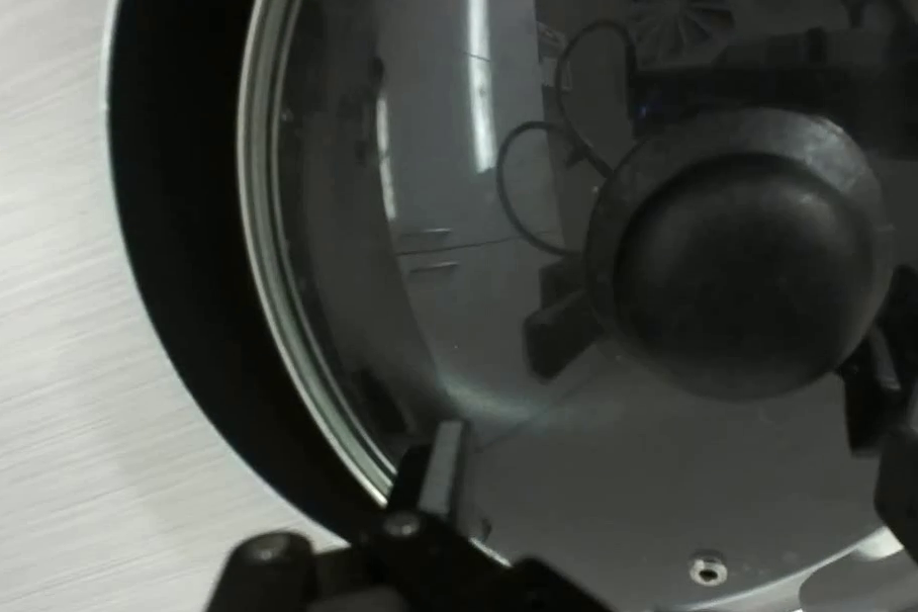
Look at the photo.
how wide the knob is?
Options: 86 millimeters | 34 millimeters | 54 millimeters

54 millimeters

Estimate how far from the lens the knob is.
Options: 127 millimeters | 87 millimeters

127 millimeters

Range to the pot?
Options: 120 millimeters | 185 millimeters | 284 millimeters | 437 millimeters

185 millimeters

